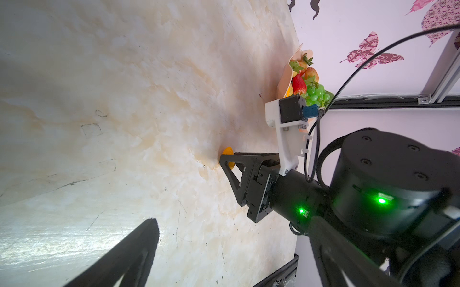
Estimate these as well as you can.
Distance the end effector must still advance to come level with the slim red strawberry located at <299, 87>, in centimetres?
34.5 cm

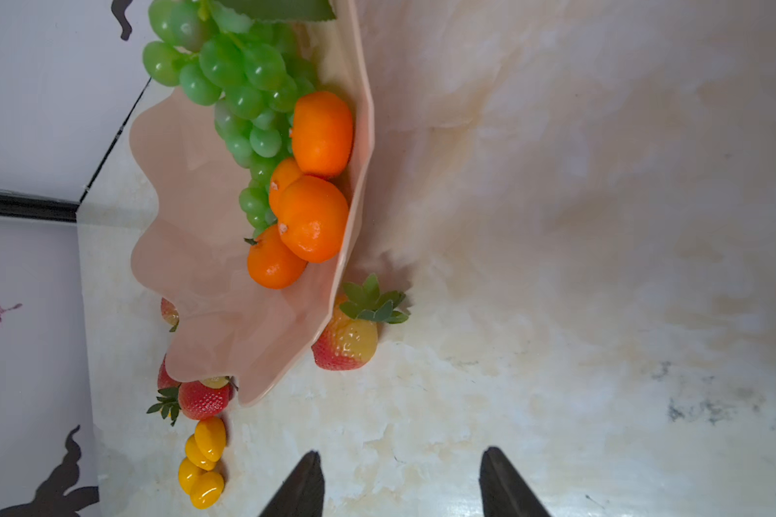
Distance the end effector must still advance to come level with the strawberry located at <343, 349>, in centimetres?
8.8 cm

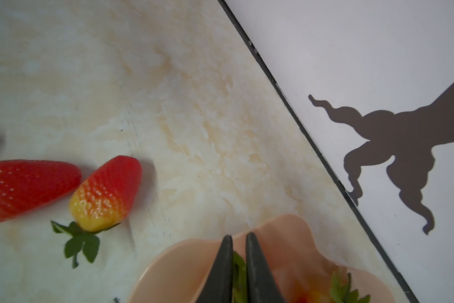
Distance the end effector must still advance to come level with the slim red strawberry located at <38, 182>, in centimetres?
3.8 cm

